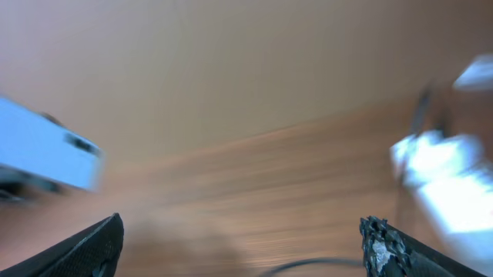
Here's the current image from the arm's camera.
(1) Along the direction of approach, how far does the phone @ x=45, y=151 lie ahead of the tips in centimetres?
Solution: 18.4 cm
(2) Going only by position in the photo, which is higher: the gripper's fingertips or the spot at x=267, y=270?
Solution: The gripper's fingertips
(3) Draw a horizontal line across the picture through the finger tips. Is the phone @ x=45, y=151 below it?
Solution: No
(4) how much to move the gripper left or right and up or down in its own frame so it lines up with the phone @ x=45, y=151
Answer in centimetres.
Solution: Left: 23.5 cm, down: 6.3 cm
